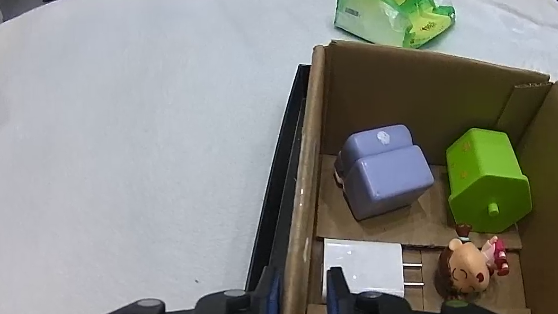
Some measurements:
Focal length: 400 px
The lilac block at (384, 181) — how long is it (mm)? About 52 millimetres, I think.
